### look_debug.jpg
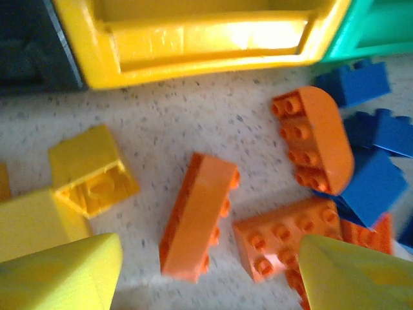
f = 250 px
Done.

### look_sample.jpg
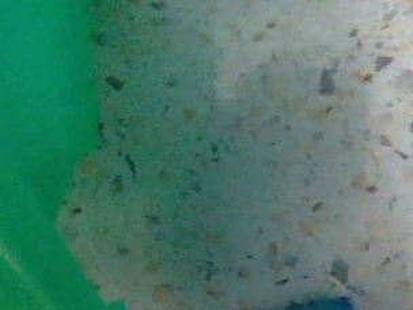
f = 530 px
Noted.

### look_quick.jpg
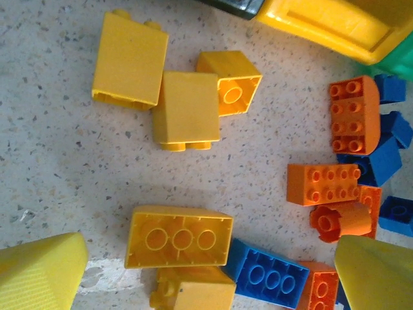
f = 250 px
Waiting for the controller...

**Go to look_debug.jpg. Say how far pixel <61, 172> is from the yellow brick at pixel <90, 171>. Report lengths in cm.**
1.5 centimetres

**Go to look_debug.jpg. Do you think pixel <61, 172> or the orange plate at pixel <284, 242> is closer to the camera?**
pixel <61, 172>

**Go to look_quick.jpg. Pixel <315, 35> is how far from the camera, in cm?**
17.1 centimetres

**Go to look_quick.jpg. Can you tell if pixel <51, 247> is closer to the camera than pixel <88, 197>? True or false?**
true

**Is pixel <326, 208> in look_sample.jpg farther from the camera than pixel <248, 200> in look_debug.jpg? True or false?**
false

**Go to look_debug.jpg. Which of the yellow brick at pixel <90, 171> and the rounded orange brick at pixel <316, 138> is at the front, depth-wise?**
the yellow brick

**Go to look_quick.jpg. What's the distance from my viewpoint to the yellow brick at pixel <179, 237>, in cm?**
15.1 centimetres

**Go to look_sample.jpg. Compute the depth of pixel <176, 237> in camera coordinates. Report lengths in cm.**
9.0 centimetres

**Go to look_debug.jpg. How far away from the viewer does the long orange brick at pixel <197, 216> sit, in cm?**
12.5 centimetres

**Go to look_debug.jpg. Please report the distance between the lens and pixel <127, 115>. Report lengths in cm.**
14.5 centimetres

